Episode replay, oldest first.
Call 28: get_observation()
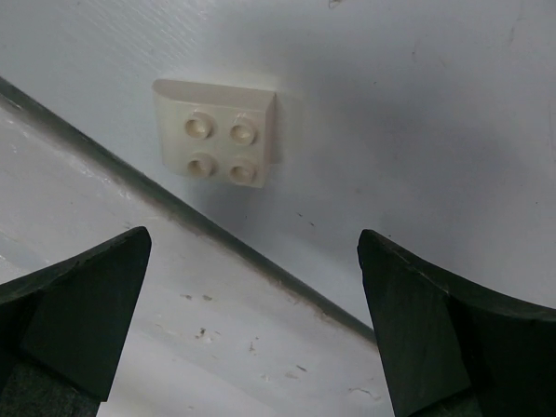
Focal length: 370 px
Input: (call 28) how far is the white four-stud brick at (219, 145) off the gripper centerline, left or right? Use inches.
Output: Left 0.5in
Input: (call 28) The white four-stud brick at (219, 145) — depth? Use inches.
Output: About 5.6in
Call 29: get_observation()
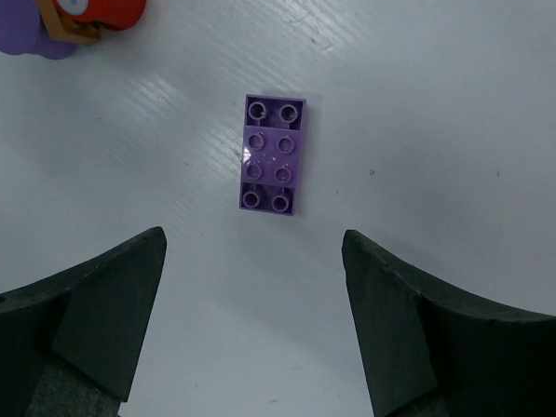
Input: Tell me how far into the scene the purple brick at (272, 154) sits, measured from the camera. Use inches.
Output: About 7.7in
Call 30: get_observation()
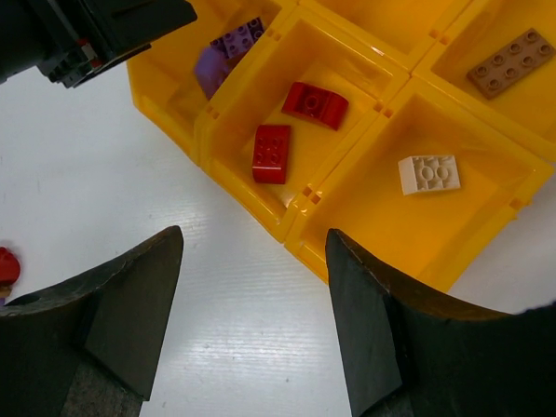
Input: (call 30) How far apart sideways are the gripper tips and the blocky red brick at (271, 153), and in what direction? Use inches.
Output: Right 0.4in
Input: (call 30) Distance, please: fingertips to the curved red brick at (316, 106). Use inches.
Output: About 9.5in
